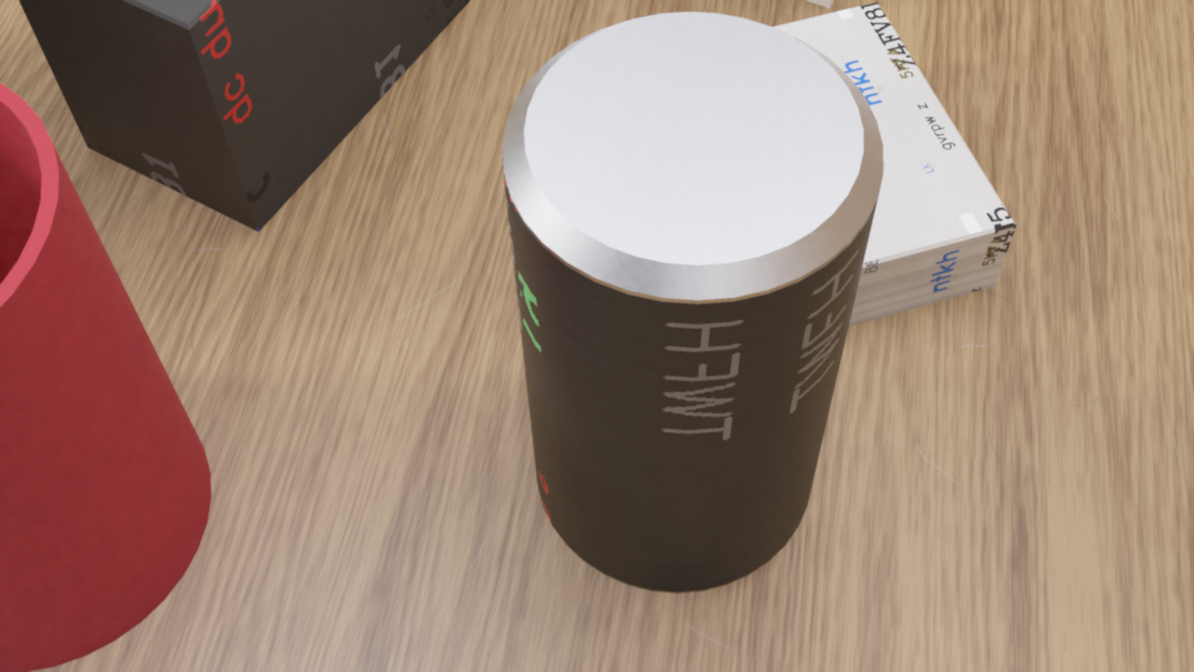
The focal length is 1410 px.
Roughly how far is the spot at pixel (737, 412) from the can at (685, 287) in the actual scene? 3.9 centimetres
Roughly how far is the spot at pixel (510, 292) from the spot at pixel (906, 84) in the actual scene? 11.9 centimetres
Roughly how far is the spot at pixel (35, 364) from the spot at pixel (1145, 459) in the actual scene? 25.1 centimetres
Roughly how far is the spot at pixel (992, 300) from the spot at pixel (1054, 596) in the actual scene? 8.4 centimetres
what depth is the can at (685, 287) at 22.5 centimetres
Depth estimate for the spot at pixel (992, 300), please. 36.9 centimetres
